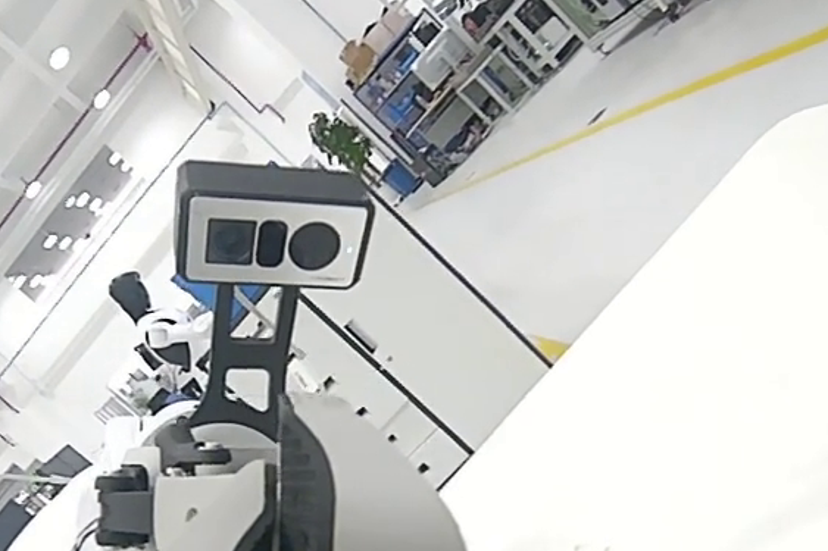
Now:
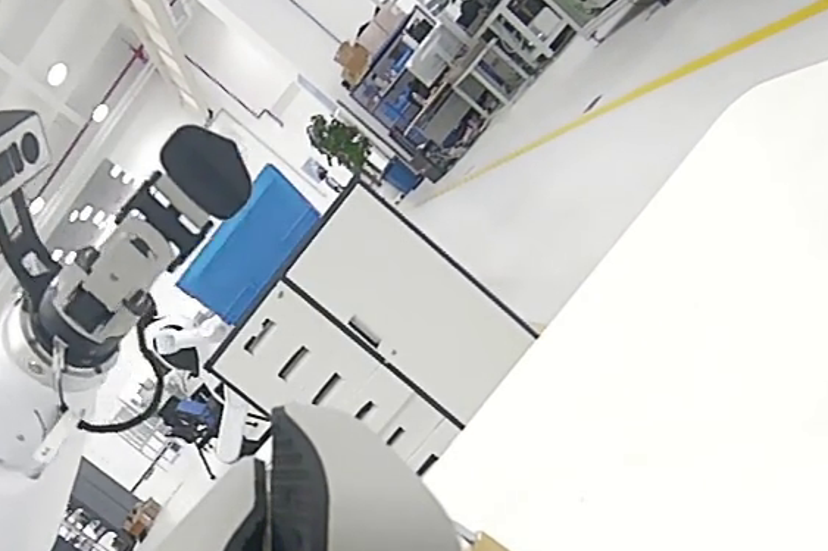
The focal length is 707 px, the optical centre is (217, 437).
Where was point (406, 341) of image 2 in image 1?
[402, 347]
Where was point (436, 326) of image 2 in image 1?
[433, 334]
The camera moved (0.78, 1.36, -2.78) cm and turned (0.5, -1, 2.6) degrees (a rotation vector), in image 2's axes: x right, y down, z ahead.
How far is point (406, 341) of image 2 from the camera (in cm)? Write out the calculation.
Same point in image 1: (402, 347)
Lens distortion: small
With the camera's turn undone = (402, 347) rotated by (-0.5, 1, -2.6) degrees = (411, 344)
Parallax in x = 411 − 406 = 5 px, too small to triangulate
Depth ≈ 211.5 cm
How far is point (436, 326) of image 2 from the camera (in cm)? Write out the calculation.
Same point in image 1: (433, 334)
Lens distortion: small
With the camera's turn undone = (433, 334) rotated by (-0.5, 1, -2.6) degrees = (441, 330)
Parallax in x = 441 − 436 = 5 px, too small to triangulate
Depth ≈ 211.3 cm
